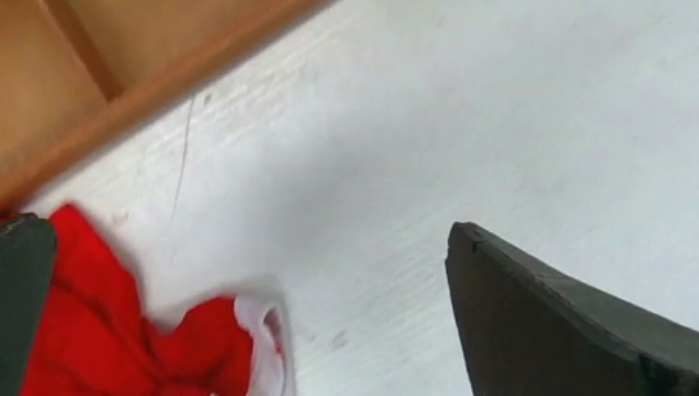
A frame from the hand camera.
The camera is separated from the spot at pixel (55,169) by 28.7 centimetres.
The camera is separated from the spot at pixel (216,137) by 31.3 centimetres.
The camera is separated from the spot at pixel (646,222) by 33.1 centimetres.
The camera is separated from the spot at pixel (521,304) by 10.9 centimetres.
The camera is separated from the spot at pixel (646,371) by 7.6 centimetres.
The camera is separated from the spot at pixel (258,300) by 32.3 centimetres.
